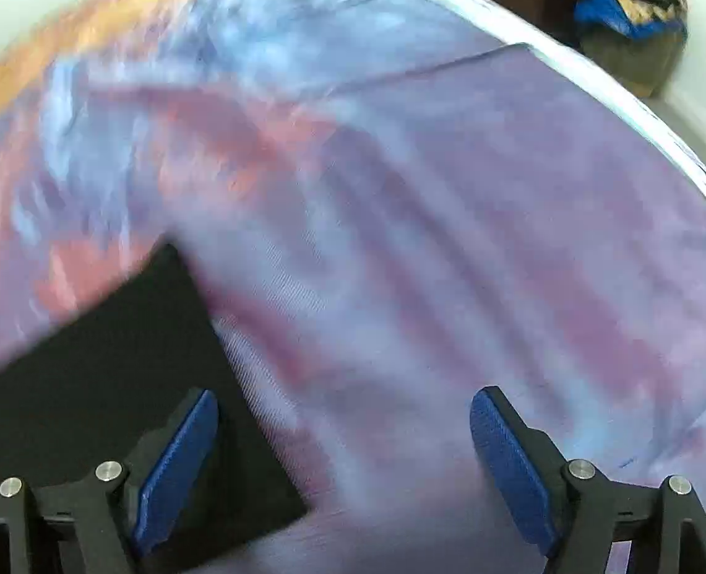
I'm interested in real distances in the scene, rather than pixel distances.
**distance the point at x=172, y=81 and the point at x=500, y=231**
About 24.0 cm

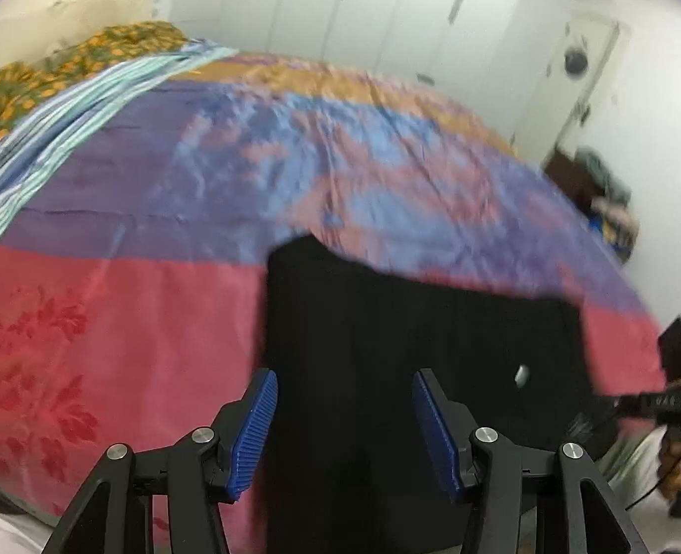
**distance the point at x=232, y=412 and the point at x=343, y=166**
About 43.0 cm

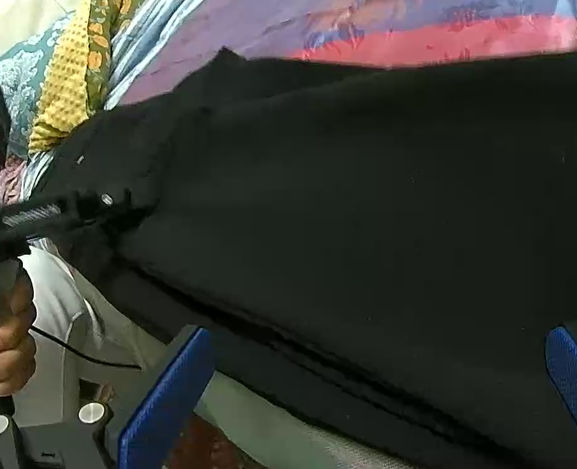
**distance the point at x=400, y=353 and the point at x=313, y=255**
About 5.8 cm

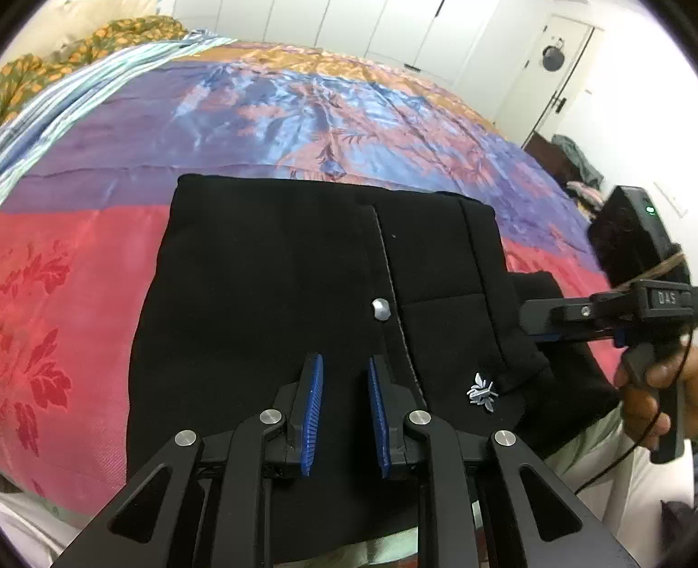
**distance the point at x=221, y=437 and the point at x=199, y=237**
About 14.3 cm

